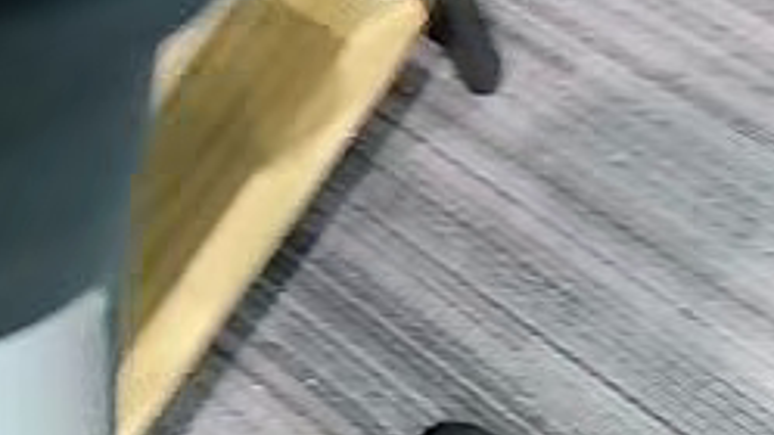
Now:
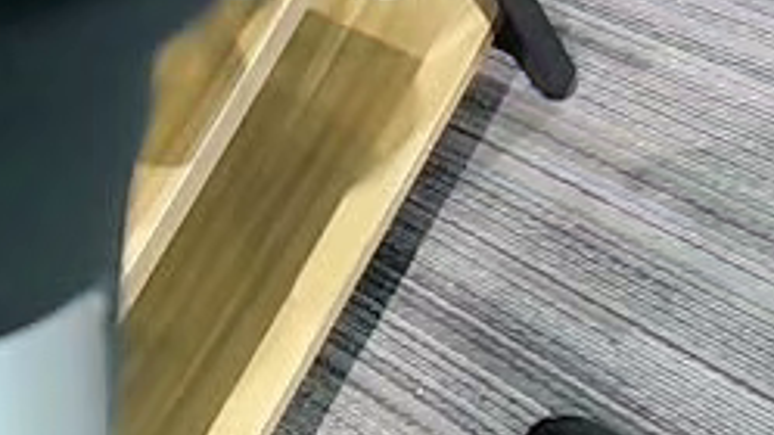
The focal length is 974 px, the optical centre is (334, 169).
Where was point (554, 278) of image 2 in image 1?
[461, 278]
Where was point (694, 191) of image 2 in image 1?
[608, 204]
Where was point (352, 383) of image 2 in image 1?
[240, 367]
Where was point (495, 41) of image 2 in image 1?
[429, 31]
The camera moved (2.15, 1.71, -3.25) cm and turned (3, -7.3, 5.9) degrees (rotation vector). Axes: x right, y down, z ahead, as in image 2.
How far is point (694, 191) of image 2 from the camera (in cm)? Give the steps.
In image 1: (608, 204)
Lens distortion: small
Without the rotation = (608, 204) rotated by (-3, 7.3, -5.9) degrees = (753, 222)
Disparity in x = 753 - 694 = 59 px
Pixels from centre = 753 - 334 = 419 px
Depth = (focal length · move right - pixels from centre · move ahead) / disparity = (974 · 2.15 - 419 · (-3.25)) / 59 = (2094.1 - (-1361.75)) / 59 = 3455.85 / 59 = 58.6 cm
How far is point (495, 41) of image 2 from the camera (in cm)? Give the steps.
In image 1: (429, 31)
Lens distortion: small
Without the rotation = (429, 31) rotated by (-3, 7.3, -5.9) degrees = (543, 65)
Disparity in x = 543 - 495 = 48 px
Pixels from centre = 543 - 334 = 209 px
Depth = (focal length · move right - pixels from centre · move ahead) / disparity = (974 · 2.15 - 209 · (-3.25)) / 48 = (2094.1 - (-679.25)) / 48 = 2773.35 / 48 = 57.8 cm
